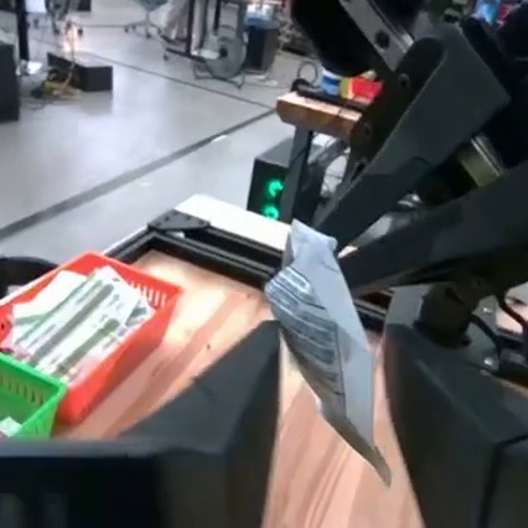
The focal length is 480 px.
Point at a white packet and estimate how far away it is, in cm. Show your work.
Pixel: (307, 291)
Opposite edges: (299, 367), (368, 344)
Apparent size = √((368 - 299)² + (367 - 344)²) = 73 px
True size ≈ 1.7 cm
Depth = focal length · true size / apparent size = 480 · 1.7 / 73 = 11.2 cm
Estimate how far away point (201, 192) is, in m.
2.773
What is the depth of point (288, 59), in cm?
598.0
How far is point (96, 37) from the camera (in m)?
5.082
